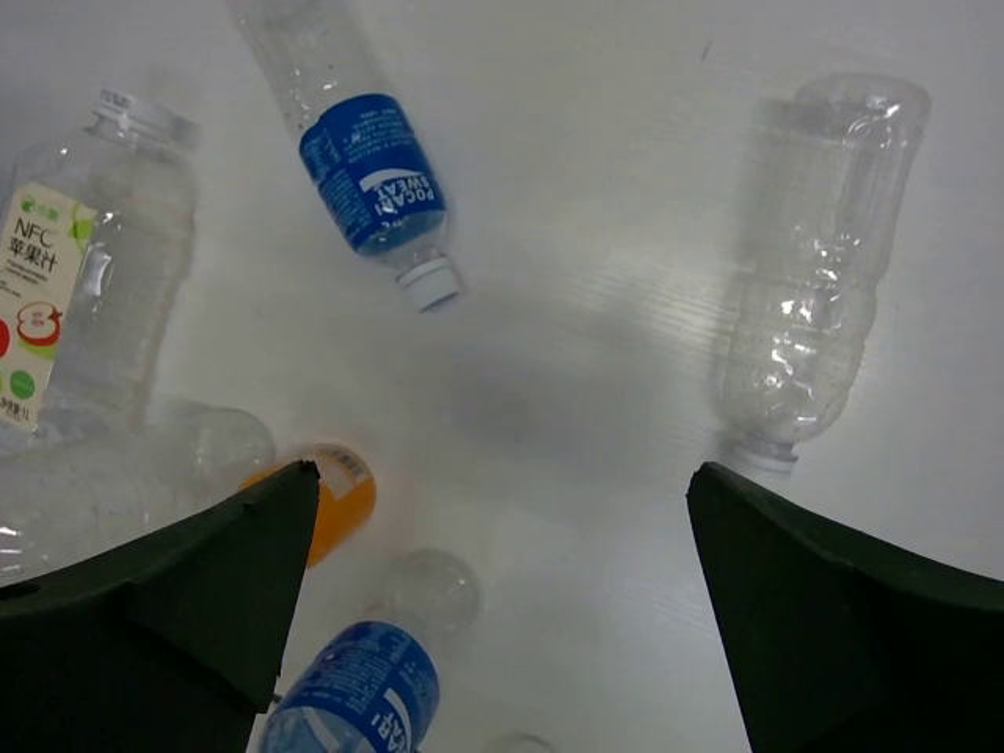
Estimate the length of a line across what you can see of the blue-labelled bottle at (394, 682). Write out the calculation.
True size ≈ 5.8 cm
Edges: (338, 636), (432, 714)
Size in pixels = √((432 − 338)² + (714 − 636)²) = 122 px
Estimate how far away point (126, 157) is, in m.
0.387
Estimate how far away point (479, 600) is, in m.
0.403
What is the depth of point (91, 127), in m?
0.374
